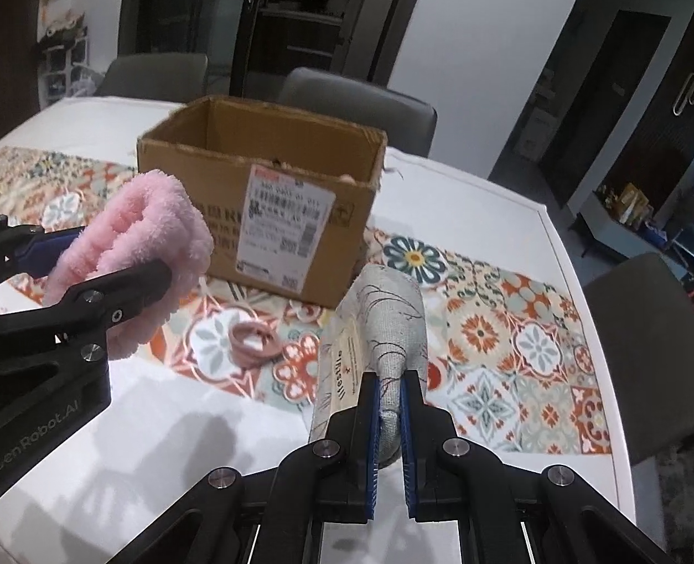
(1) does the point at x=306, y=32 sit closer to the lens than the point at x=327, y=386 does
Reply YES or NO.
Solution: NO
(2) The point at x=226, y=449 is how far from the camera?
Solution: approx. 246 millimetres
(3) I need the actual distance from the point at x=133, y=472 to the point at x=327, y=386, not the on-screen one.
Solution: approx. 206 millimetres
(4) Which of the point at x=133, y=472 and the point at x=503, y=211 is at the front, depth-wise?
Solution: the point at x=133, y=472
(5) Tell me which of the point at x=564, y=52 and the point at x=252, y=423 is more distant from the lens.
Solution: the point at x=564, y=52
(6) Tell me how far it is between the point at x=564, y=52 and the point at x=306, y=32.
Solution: approx. 2673 millimetres
